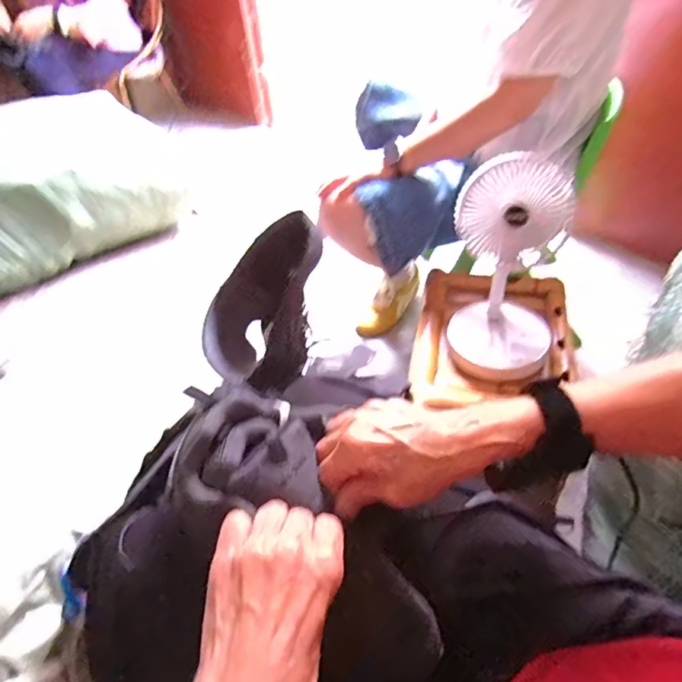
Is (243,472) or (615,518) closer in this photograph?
(243,472)

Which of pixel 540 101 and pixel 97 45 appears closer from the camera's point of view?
pixel 540 101

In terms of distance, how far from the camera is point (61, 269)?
153.8 centimetres

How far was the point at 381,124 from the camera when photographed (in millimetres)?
1256

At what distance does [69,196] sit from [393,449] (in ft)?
4.836

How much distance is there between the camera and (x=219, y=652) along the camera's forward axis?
24.5 cm

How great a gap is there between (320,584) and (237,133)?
253.9 cm

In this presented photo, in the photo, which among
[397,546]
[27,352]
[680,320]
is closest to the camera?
[397,546]

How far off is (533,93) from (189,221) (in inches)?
50.72

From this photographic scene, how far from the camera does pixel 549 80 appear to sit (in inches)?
32.32

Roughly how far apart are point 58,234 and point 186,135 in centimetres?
92.0

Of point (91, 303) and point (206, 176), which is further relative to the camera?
point (206, 176)

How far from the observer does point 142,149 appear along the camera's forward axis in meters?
1.839

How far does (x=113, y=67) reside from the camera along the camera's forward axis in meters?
2.102

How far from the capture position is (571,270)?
1404 mm

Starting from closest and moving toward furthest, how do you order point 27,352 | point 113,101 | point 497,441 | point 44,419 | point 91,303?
point 497,441
point 44,419
point 27,352
point 91,303
point 113,101

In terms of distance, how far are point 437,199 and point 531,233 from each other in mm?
257

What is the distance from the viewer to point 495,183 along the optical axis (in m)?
0.722

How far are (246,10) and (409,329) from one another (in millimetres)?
1777

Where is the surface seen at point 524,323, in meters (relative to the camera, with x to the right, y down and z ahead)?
(0.311, -0.030, 0.838)

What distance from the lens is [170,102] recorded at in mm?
2410

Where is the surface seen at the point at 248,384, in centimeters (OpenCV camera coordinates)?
(-10.6, 5.0, 56.4)

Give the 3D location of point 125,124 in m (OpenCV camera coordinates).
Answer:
(-0.787, -0.792, 1.806)
